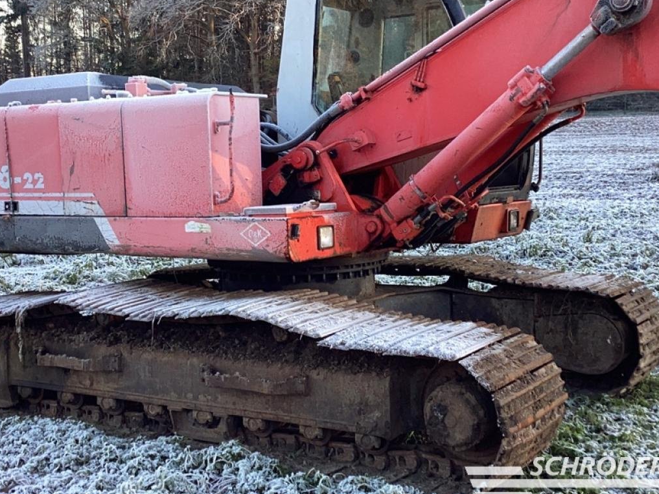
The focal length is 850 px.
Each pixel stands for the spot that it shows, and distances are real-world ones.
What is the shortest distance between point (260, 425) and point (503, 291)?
6.58 feet

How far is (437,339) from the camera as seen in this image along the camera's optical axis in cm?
390

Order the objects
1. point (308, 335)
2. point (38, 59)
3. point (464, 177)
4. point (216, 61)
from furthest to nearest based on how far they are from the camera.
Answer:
1. point (38, 59)
2. point (216, 61)
3. point (464, 177)
4. point (308, 335)

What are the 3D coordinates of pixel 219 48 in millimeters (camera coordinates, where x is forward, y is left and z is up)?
(25665, 3331, 5994)

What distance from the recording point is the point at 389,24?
5.07m

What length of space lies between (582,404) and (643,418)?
39cm

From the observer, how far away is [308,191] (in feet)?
16.1

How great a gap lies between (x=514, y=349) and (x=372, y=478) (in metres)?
0.91

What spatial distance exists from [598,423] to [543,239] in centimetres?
492

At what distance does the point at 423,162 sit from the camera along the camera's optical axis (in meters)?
5.01

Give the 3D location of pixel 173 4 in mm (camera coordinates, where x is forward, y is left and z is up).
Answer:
(25741, 4741, 7357)

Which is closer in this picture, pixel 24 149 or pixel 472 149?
pixel 472 149

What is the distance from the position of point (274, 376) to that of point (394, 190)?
1.35 m

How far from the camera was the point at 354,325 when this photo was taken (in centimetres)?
413

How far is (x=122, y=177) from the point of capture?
4.86 m

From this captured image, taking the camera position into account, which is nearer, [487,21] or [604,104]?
[487,21]

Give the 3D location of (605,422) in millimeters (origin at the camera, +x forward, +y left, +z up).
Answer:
(4702, -1512, -962)

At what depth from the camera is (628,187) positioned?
42.4 ft

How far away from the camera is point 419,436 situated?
15.0 feet

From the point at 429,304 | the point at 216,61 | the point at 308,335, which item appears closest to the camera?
the point at 308,335

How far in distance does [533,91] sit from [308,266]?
1.60m

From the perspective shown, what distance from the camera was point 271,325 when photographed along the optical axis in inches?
180
